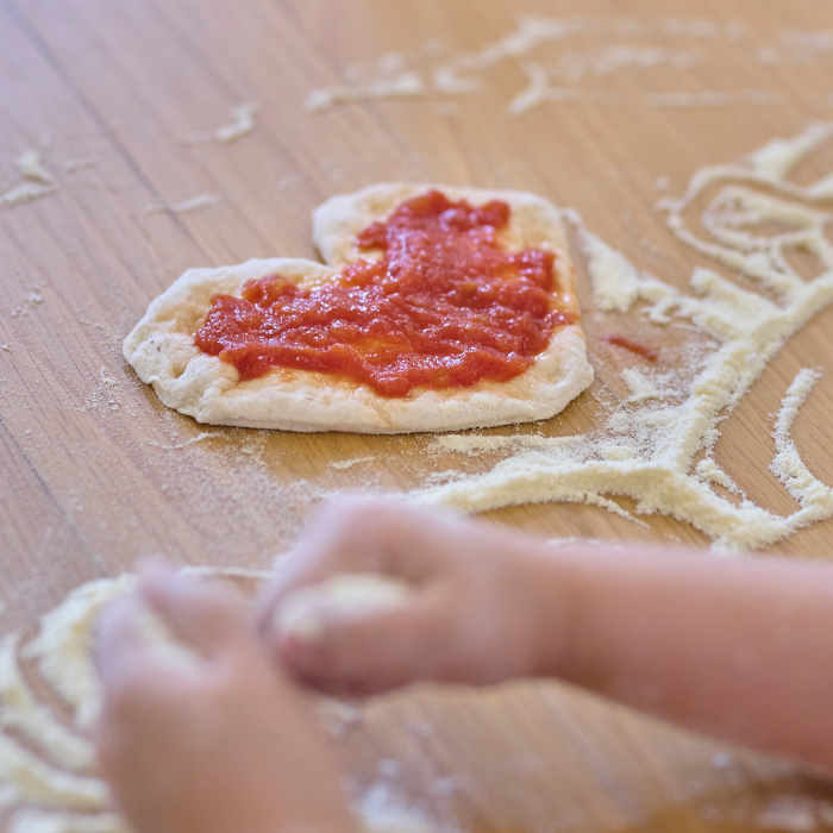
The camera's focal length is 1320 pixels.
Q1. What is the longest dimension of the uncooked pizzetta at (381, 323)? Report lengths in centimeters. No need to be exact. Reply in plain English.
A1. The real-world length of the uncooked pizzetta at (381, 323) comes to approximately 14 centimeters.

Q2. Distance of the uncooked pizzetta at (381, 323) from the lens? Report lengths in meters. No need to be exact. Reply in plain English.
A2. The uncooked pizzetta at (381, 323) appears at a camera distance of 0.41 meters.

